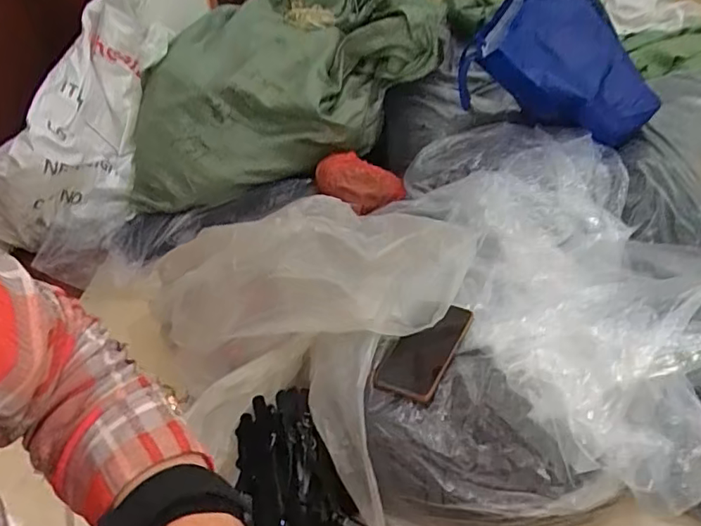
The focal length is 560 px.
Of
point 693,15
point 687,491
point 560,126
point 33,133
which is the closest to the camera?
point 687,491

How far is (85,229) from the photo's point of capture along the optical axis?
1.196 meters

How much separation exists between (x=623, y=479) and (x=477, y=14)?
4.668 feet

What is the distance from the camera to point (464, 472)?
2.159 feet

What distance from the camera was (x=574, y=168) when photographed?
1.074 m

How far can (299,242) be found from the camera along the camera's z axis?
819 mm

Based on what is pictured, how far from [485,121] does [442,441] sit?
0.865m

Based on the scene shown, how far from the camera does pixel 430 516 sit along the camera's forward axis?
27.61 inches

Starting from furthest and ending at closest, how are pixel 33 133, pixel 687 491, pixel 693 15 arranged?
pixel 693 15 > pixel 33 133 > pixel 687 491

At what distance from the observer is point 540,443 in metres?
0.634

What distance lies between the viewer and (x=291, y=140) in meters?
1.221

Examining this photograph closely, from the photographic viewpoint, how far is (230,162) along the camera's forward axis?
4.043ft

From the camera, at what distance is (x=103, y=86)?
1.223 m

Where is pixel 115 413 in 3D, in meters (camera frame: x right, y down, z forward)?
(-0.121, 0.077, 0.286)

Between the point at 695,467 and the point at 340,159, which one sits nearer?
the point at 695,467

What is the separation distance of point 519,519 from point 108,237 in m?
0.969

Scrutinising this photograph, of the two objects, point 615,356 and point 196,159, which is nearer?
point 615,356

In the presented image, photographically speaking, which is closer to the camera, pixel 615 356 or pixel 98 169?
pixel 615 356

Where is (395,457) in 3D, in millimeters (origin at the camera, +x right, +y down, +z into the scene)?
(56, 242, 692)

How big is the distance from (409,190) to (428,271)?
0.338m

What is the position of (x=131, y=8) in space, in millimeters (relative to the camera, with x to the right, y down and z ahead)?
(-470, -549, 1197)

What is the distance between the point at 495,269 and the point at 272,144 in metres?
0.614

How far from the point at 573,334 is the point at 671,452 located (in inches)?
6.29
